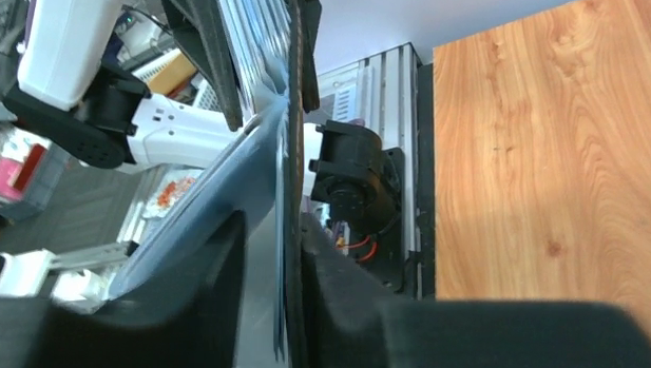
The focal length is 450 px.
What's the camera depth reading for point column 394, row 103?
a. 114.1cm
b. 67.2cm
b
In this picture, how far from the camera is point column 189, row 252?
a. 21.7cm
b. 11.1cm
b
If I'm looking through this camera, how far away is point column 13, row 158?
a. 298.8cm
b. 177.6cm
a
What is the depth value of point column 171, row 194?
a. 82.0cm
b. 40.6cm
a
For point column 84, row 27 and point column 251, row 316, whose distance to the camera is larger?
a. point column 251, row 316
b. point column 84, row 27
a
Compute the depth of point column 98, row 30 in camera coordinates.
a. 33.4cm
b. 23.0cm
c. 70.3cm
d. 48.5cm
a
